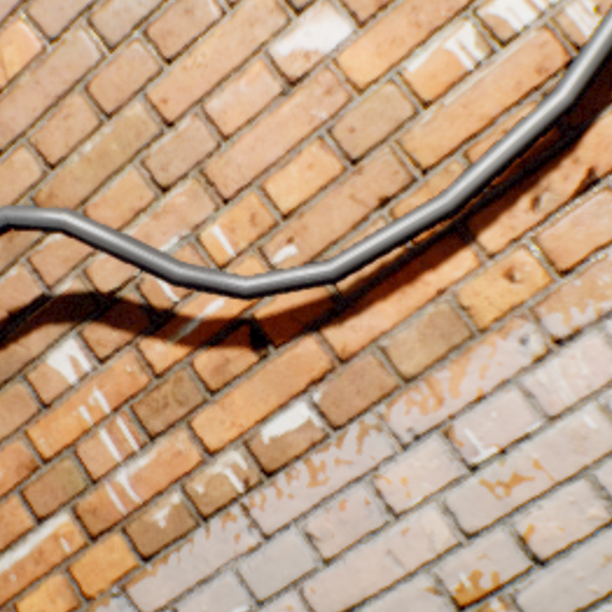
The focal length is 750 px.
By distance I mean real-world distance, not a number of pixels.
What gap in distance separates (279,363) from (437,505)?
38 cm

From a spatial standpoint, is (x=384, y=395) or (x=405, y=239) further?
(x=384, y=395)

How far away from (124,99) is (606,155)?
86 cm

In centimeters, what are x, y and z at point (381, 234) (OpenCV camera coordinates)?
(12, -12, 126)

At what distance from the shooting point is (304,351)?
1.39 m

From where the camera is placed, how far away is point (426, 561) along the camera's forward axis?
134cm

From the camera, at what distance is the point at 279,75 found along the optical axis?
1.39 metres

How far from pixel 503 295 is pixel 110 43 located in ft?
2.85

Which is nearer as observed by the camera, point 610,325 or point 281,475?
point 610,325

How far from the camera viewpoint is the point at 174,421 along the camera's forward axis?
4.72 feet

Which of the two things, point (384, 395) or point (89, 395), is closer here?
point (384, 395)

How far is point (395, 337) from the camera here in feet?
4.46

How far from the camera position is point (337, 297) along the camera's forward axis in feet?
4.52

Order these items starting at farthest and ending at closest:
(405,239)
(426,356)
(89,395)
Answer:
(89,395)
(426,356)
(405,239)

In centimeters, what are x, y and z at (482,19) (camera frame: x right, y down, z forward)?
(29, -49, 133)

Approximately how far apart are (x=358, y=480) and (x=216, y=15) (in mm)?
898

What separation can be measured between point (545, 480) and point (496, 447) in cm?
9

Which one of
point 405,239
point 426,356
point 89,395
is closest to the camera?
point 405,239

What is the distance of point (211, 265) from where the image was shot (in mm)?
1423

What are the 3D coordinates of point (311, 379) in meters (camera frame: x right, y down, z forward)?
(0.00, 0.14, 1.39)

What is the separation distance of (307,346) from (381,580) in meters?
0.44

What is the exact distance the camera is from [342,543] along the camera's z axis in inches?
54.0

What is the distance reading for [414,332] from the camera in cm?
135
